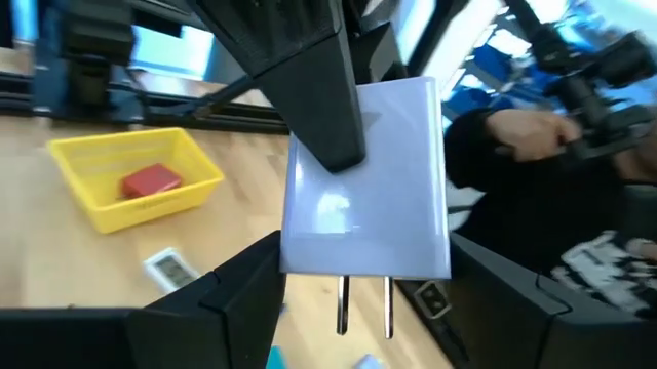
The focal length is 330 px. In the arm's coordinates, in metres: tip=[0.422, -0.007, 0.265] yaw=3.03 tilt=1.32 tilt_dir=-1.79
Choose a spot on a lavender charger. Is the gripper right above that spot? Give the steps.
Lavender charger: at (364, 175)
Where the gripper would land: (362, 245)
Offset right in the picture ~ -0.012 m
Offset up in the picture ~ -0.001 m
Picture right, in the arm's axes = (cos(yaw), sin(yaw)) = (cos(3.03), sin(3.03)) = (-0.994, 0.111)
Picture up, in the arm's axes = (-sin(yaw), cos(yaw)) = (-0.111, -0.994)
Move = offset right * picture right + offset up * picture up = -0.012 * (-0.994, 0.111) + (-0.001) * (-0.111, -0.994) = (0.012, 0.000) m
Target = tip + move = (0.422, -0.007) + (0.012, 0.000) = (0.434, -0.007) m
Distance to move = sqrt(0.012**2 + 0.000**2) = 0.012 m
Lined up (within 0.02 m)? 0.012 < 0.02, so yes
